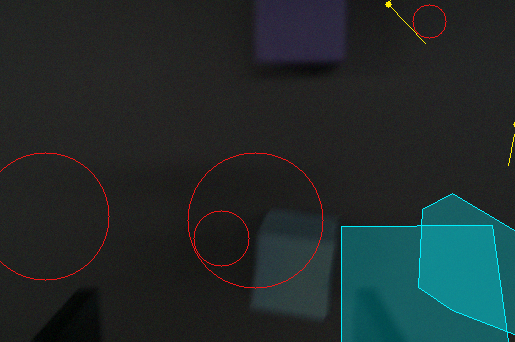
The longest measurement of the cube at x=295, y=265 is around 0.08 meters.
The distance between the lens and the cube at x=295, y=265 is 0.32 meters.
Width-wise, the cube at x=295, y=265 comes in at 0.06 meters.
